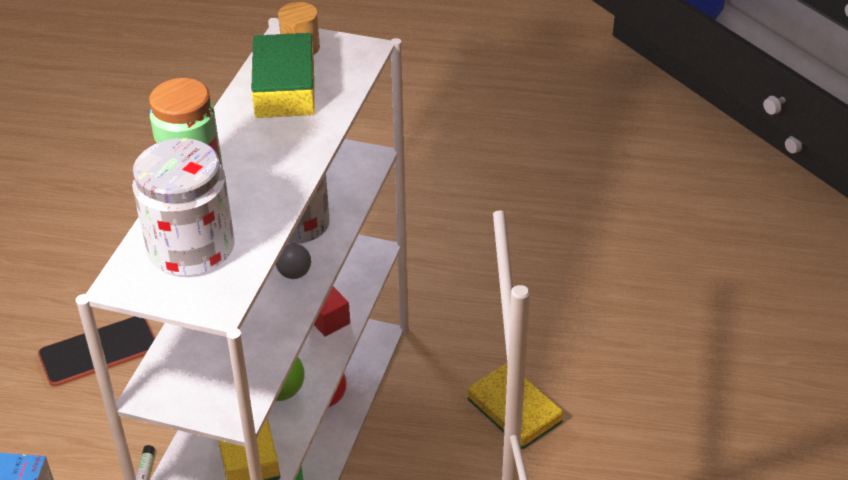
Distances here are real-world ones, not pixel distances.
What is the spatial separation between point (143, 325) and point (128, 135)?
44.8cm

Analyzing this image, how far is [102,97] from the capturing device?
2.282m

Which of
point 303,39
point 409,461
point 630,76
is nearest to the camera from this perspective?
point 303,39

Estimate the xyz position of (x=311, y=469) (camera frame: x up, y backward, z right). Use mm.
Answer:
(-291, -1695, -143)

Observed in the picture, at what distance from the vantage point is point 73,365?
1.826m

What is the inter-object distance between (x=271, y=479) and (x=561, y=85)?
1.051 m

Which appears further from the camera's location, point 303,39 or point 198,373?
point 303,39

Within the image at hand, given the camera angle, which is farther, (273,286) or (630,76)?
(630,76)

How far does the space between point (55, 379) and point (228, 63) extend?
0.753 metres

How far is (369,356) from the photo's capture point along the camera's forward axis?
1.834 m

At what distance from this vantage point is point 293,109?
143.6cm

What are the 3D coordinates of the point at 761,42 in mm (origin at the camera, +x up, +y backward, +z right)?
(321, -2173, 549)

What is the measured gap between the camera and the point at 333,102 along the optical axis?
4.794 ft

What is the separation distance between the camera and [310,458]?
1708 mm

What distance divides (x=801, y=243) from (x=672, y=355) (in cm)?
31.5

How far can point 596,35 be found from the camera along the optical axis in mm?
2401

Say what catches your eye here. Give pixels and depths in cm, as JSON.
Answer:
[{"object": "ball", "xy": [294, 261], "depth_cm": 146.2}]

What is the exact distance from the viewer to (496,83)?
2299mm
